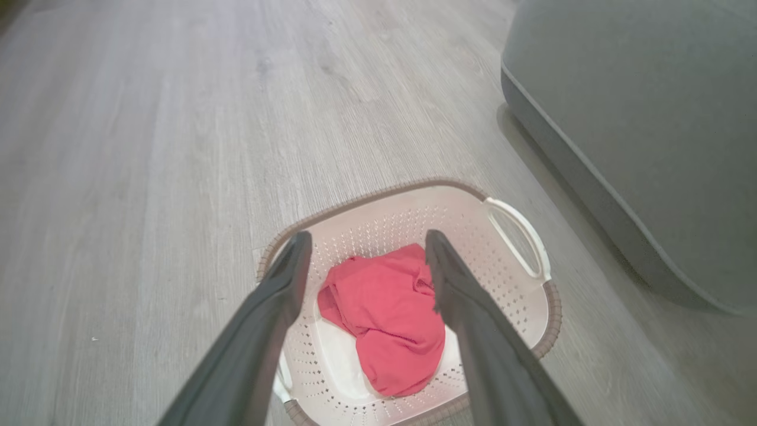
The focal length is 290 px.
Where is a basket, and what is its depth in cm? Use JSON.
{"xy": [382, 222], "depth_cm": 39.9}
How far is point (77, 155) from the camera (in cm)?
59.7
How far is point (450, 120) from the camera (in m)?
0.653
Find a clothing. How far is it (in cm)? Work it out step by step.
Location: (377, 291)
Endpoints: (366, 259), (401, 395)
Size in pixels = sqrt((401 - 366)**2 + (395 - 259)**2) = 140 px
Physical size ~ 17.1 cm
Distance = focal length * physical size / size in pixels = 290 * 17.1 / 140 = 35.4 cm
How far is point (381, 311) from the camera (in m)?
0.377
